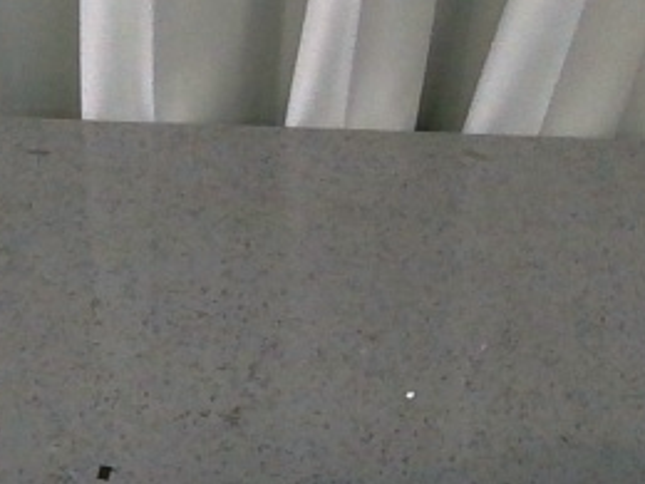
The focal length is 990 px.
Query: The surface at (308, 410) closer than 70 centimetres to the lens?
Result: yes
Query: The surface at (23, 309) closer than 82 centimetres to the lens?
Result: yes
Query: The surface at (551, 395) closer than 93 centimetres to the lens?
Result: yes
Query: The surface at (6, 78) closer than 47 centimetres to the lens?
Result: no
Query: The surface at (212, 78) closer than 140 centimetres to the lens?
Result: yes
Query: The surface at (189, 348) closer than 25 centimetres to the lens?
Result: no
